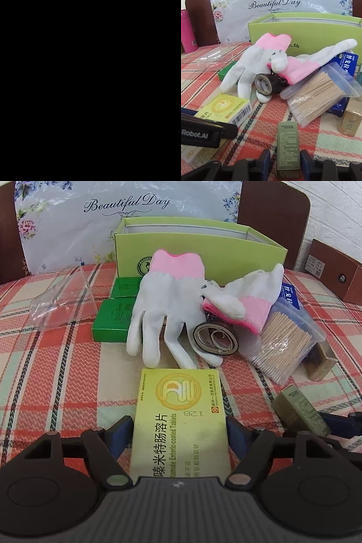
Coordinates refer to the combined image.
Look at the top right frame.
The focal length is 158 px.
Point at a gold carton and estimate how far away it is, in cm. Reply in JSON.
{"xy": [351, 121], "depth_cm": 17.1}
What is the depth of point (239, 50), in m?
0.422
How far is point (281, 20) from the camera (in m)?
0.430
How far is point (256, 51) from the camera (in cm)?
26.6
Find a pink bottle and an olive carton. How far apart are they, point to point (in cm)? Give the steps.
Pink bottle: pixel (185, 32), depth ~ 48.0 cm
Olive carton: pixel (288, 149), depth ~ 13.6 cm
Offset in the image plane ~ 54.1 cm
Depth offset = 48.0 - 13.6 = 34.4 cm
Distance = sqrt(offset in the image plane**2 + depth offset**2) = sqrt(54.1**2 + 34.4**2) = 64.1 cm
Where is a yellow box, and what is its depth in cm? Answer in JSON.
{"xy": [224, 106], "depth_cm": 20.9}
